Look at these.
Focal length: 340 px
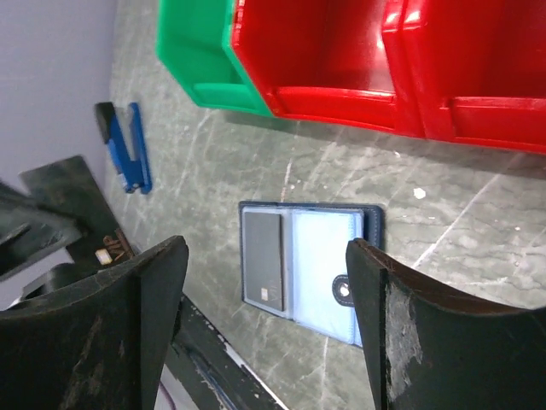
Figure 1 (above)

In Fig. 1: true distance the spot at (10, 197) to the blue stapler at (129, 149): 291 millimetres.
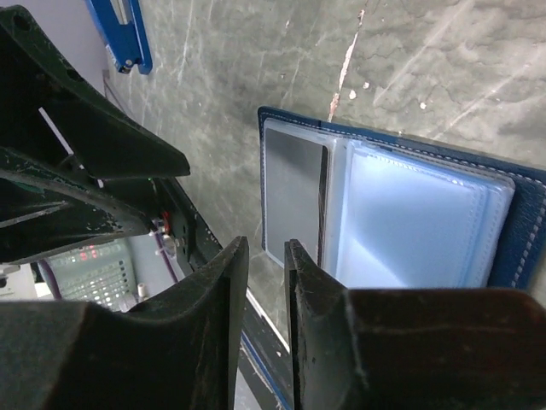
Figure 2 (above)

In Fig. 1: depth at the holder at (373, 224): 230 millimetres.
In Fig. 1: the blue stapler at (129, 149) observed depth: 510 millimetres.
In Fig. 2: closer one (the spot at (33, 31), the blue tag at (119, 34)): The spot at (33, 31).
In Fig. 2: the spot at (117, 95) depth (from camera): 548 millimetres.
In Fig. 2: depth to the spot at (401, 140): 137 millimetres.
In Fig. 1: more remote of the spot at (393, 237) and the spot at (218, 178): The spot at (218, 178).
